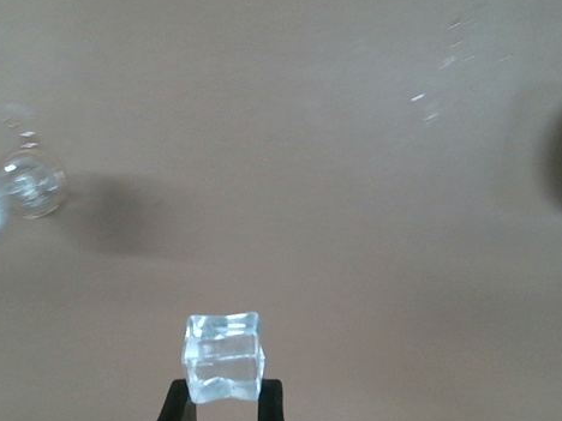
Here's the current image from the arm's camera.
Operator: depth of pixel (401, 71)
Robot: That's 46.9cm.
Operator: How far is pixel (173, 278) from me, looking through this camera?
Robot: Roughly 48.4cm.
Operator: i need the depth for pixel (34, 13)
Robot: Pixel (34, 13) sits about 43.1cm away.
